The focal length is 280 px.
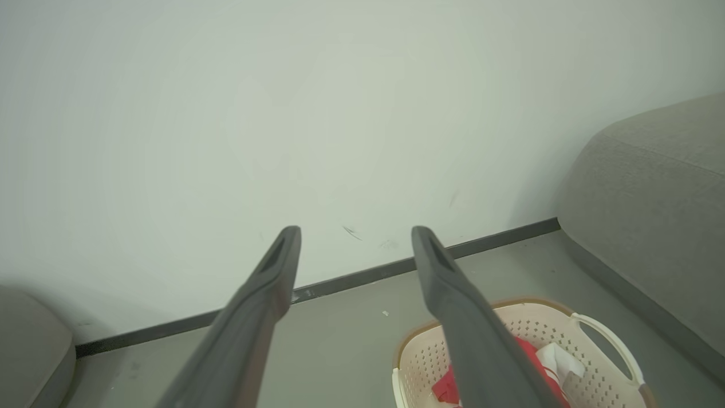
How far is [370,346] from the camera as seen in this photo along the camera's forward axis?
0.608 meters

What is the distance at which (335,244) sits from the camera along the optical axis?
2.292 ft

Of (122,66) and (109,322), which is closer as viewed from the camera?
(122,66)

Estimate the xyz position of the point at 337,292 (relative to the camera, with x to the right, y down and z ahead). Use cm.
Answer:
(-6.6, 23.6, 75.6)

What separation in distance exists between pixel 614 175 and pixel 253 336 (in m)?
0.617

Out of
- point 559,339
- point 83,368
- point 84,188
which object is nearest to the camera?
point 559,339

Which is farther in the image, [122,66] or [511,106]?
[511,106]

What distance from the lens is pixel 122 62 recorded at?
0.443 m

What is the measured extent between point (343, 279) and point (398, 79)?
0.510 m

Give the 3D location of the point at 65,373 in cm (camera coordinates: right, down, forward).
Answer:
(-64.4, 36.9, 57.0)

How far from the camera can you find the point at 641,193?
42.6cm

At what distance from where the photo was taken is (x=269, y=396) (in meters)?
0.554

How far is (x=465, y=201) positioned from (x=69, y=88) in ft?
2.691

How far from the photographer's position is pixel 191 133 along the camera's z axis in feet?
1.702

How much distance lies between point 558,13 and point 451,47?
0.213 metres

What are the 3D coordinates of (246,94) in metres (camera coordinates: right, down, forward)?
(-0.210, -0.199, 0.498)

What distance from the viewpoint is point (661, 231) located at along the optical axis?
0.400 metres

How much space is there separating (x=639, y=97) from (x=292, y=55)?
0.767 metres

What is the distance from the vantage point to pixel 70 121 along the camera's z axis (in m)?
0.475

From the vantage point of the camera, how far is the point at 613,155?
0.471m

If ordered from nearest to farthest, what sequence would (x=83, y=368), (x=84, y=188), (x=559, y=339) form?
(x=559, y=339) → (x=84, y=188) → (x=83, y=368)

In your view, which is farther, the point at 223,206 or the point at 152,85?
the point at 223,206

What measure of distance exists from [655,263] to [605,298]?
0.207 metres
